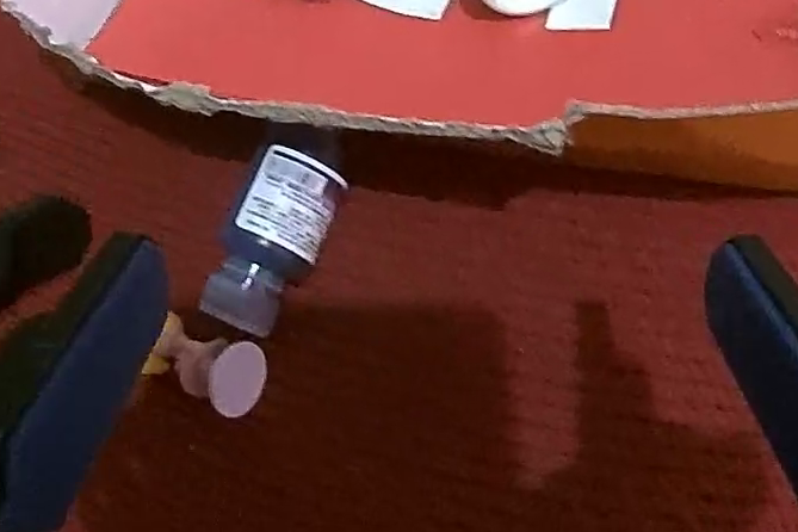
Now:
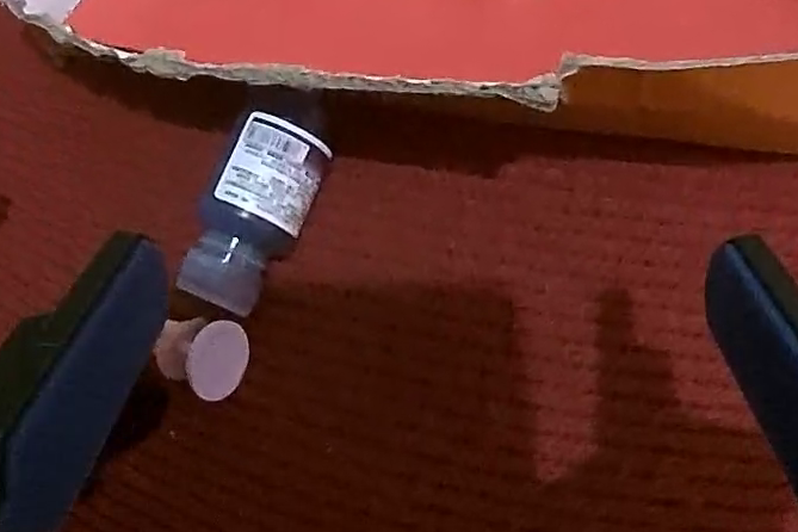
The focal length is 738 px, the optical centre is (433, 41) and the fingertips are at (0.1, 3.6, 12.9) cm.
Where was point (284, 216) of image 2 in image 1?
[302, 245]
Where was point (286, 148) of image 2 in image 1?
[305, 180]
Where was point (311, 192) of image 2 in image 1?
[328, 222]
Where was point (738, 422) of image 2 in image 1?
[731, 443]
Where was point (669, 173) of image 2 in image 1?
[666, 208]
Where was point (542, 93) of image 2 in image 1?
[548, 137]
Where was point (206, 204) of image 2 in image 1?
[228, 231]
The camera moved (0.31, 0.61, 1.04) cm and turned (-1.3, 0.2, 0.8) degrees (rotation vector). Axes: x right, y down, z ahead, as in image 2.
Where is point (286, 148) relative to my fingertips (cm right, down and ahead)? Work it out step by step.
Same point in image 1: (305, 180)
Lens distortion: small
With the camera's turn undone = (305, 180) rotated by (1.3, -0.2, -0.8) degrees = (305, 165)
Disparity in x = 305 - 286 = 19 px
Pixels from centre = 305 - 433 = -128 px
Depth = (focal length × move right - pixels from centre × move ahead) / disparity = (738 × 0.31 - (-128) × 1.04) / 19 = (228.78 - (-133.12)) / 19 = 361.9 / 19 = 19.0 cm
Right of the camera = (x - centre x) × depth / focal length = (286 - 433) × 19.0 / 738 = -3.8 cm
Down from the camera = (y - centre y) × depth / focal length = (148 - 41) × 19.0 / 738 = 2.8 cm
Offset = (right, down, depth) - fingertips = (-3.8, 2.8, 19.0) - (0.1, 3.6, 12.9) = (-3.9, -0.8, 6.1) cm
Between the fingers? no
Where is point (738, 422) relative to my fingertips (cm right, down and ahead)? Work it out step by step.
Same point in image 1: (731, 443)
Lens distortion: too large to triangulate
Depth by eye ≈ 13.7 cm
Right of the camera ≈ 6.8 cm
Down from the camera ≈ 8.4 cm
Offset = (right, down, depth) - fingertips = (6.8, 8.4, 13.7) - (0.1, 3.6, 12.9) = (6.7, 4.8, 0.8) cm
Between the fingers? no
